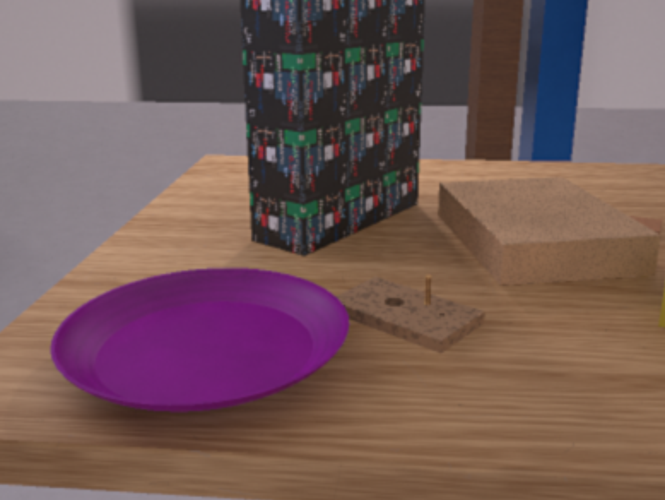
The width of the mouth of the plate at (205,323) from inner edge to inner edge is 19cm.
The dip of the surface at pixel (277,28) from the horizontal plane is 90 deg.
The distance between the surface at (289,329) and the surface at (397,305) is 9cm.
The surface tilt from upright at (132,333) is 89 deg.
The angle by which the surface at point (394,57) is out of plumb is 0 deg.
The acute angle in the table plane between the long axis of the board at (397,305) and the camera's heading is 49 deg.
